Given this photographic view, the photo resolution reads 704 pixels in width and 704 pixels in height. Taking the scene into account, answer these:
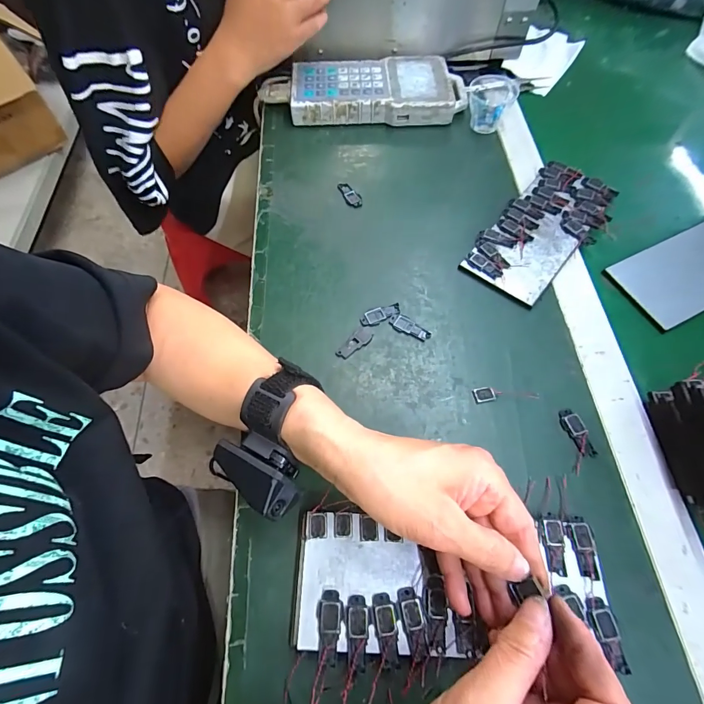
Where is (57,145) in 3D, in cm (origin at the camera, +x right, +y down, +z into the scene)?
(-89.6, -62.9, 116.8)

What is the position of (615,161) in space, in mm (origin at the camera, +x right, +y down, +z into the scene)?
(413, -299, 603)

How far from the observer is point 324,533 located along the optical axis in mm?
271

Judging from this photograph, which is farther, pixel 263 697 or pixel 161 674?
pixel 161 674

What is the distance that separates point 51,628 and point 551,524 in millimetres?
310

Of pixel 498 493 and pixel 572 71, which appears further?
pixel 572 71

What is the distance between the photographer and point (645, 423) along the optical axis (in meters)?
0.32

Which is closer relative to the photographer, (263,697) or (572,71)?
(263,697)

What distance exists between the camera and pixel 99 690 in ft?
0.79

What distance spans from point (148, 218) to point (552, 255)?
55.0 centimetres

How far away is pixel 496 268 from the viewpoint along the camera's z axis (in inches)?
15.07

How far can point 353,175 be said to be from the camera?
454 mm

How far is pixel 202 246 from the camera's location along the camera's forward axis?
0.81m

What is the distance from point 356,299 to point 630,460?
0.27m

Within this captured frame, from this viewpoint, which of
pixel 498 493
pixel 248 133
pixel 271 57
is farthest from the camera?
pixel 248 133

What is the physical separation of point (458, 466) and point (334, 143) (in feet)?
1.41

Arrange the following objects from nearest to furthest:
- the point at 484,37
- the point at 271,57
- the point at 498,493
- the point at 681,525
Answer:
1. the point at 498,493
2. the point at 681,525
3. the point at 271,57
4. the point at 484,37

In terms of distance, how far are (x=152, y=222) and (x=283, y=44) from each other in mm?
307

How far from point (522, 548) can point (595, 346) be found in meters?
0.22

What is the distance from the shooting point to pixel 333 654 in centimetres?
24.0

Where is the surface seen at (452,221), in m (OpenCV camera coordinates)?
(0.108, -0.140, 0.411)

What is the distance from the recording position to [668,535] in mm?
281

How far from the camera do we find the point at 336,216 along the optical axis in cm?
42.8
